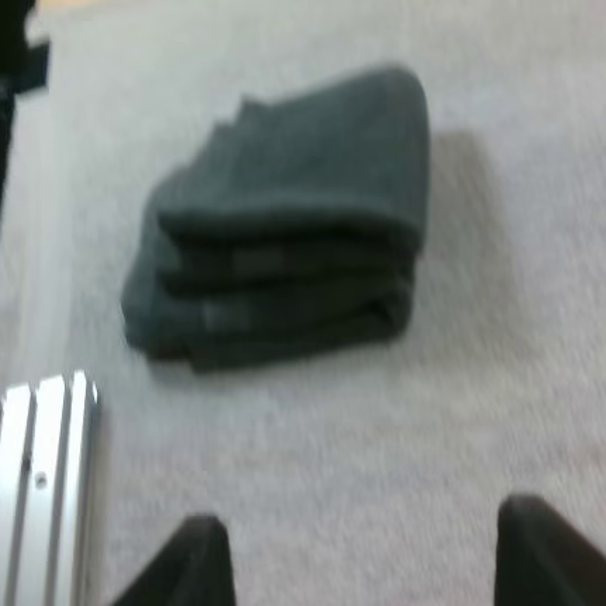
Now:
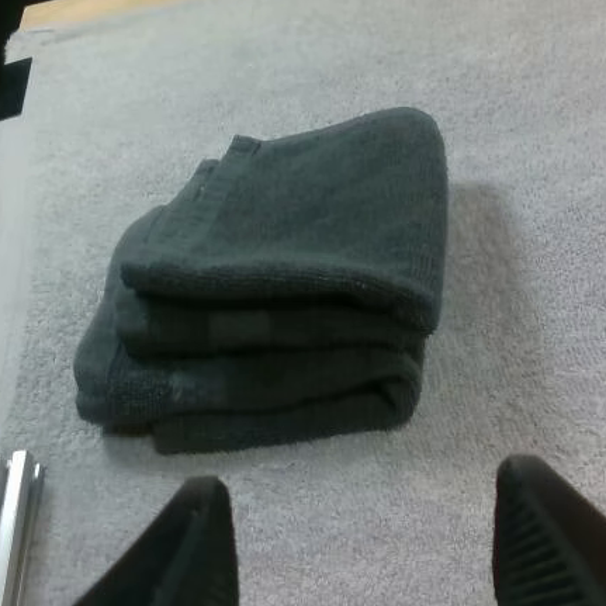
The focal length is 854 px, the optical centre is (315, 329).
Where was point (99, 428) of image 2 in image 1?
[143, 356]
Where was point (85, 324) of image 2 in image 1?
[123, 270]
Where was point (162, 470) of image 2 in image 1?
[199, 387]
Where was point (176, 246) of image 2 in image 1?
[199, 199]
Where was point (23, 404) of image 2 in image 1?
[76, 341]
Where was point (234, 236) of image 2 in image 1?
[248, 188]
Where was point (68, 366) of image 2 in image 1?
[112, 307]
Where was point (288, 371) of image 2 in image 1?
[302, 299]
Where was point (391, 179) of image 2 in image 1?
[381, 131]
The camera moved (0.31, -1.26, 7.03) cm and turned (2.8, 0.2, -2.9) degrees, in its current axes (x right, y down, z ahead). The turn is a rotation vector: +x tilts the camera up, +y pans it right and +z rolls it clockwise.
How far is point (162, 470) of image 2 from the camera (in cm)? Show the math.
Match in image 1: (199, 387)
Lens distortion: small
Without the rotation = (199, 387) rotated by (-2.8, -0.2, 2.9) degrees = (192, 423)
Disparity in y = 423 − 470 = -47 px
Pixels from centre = 423 − 329 = 94 px
Depth = (focal length × move down − pixels from centre × move ahead) ÷ disparity = (854 × (-1.26) − 94 × 7.03) ÷ (-47) = (-1076.04 − 660.82) ÷ (-47) = -1736.86 ÷ (-47) = 37.0 cm
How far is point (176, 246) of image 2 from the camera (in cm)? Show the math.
Match in image 1: (199, 199)
Lens distortion: small
Without the rotation = (199, 199) rotated by (-2.8, -0.2, 2.9) degrees = (202, 236)
Disparity in x = 202 − 176 = 26 px
Pixels from centre = 202 − 315 = -113 px
Depth = (focal length × move right − pixels from centre × move ahead) ÷ disparity = (854 × 0.31 − (-113) × 7.03) ÷ 26 = (264.74 − (-794.39)) ÷ 26 = 1059.13 ÷ 26 = 40.7 cm
